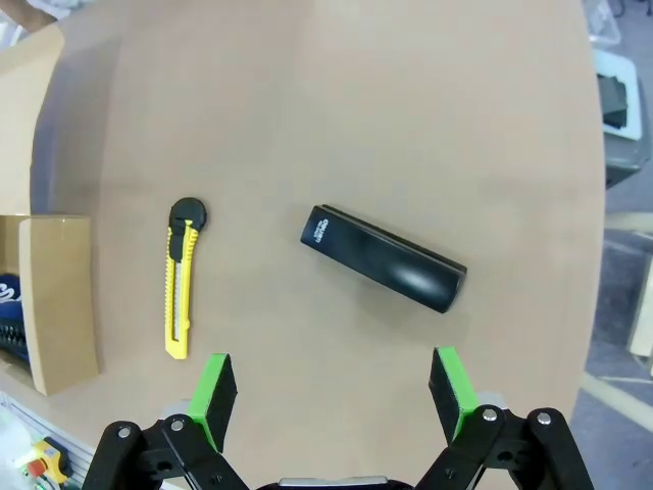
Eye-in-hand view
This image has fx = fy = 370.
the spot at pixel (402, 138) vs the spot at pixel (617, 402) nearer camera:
the spot at pixel (402, 138)
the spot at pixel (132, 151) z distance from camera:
0.325 m
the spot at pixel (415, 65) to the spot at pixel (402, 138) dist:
0.062 m
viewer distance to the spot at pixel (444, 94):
0.257 m
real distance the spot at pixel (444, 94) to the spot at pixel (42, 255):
0.385 m
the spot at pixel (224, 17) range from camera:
0.293 m
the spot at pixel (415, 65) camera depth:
0.260 m
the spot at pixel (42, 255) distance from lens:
0.280 m
